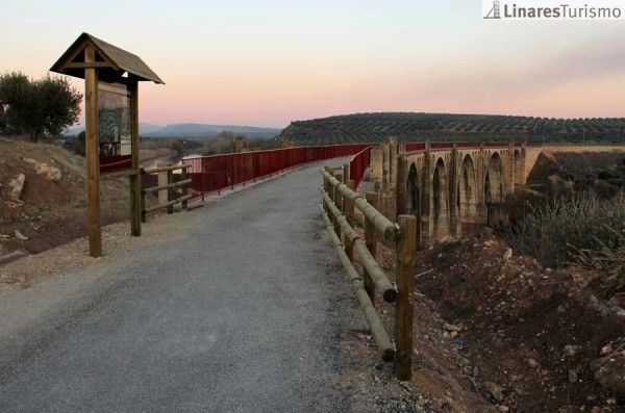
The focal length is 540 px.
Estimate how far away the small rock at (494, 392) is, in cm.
526.6
